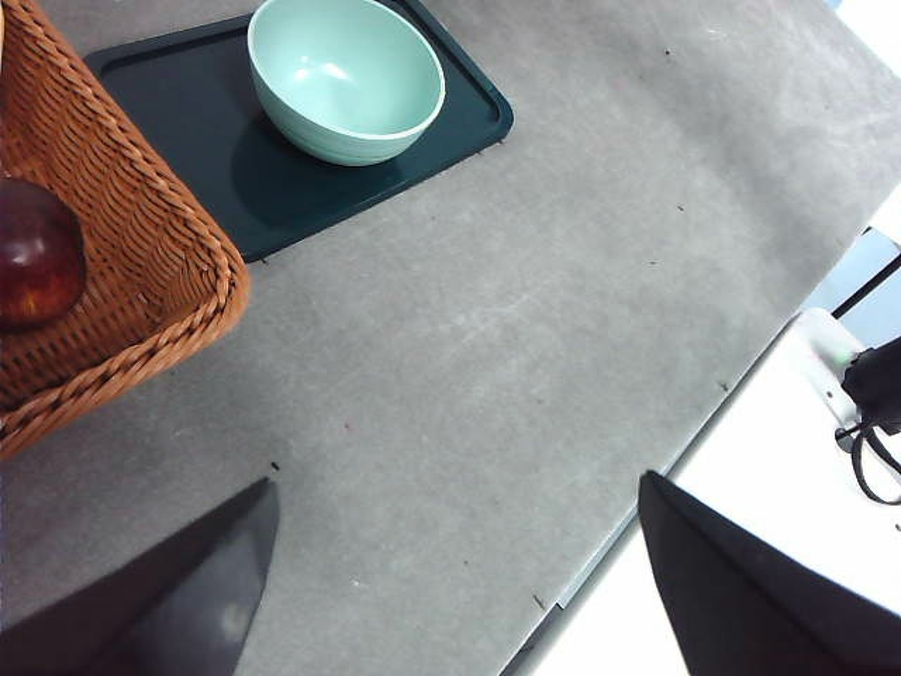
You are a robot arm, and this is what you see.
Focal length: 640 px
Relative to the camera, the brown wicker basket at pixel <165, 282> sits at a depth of 0.321 meters.
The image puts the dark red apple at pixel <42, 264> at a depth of 0.272 meters.
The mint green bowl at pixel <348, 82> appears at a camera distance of 0.452 meters.
